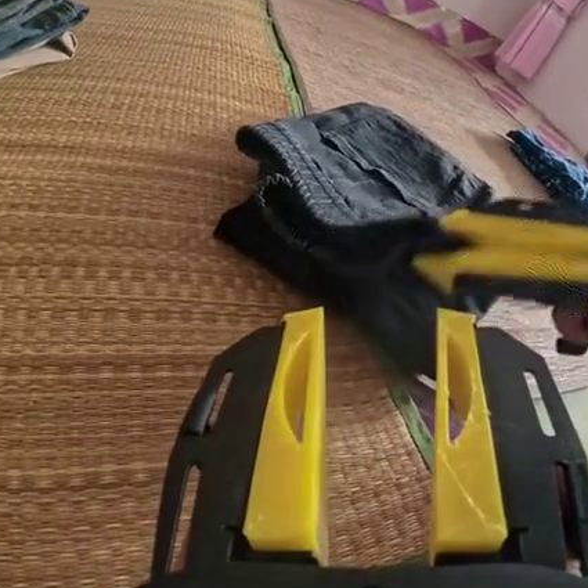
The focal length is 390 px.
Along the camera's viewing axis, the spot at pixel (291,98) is 31.0 in out.
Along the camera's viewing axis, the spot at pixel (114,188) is 18.1 in out.
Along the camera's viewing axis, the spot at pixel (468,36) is 105.8 in out.
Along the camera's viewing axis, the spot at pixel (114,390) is 12.6 in out.
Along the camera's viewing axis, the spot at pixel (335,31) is 57.5 in out.
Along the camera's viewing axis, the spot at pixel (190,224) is 18.4 in out.
